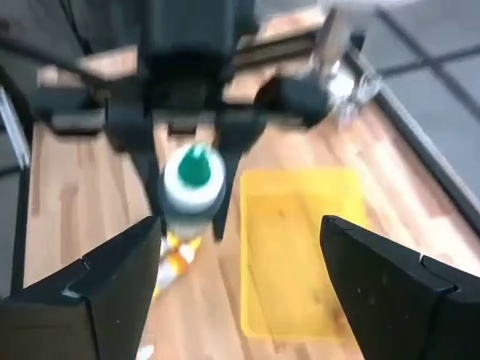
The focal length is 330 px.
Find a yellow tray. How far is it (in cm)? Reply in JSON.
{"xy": [291, 308], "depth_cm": 47.6}
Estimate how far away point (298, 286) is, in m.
0.49
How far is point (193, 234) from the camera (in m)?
0.18
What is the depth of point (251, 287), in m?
0.50
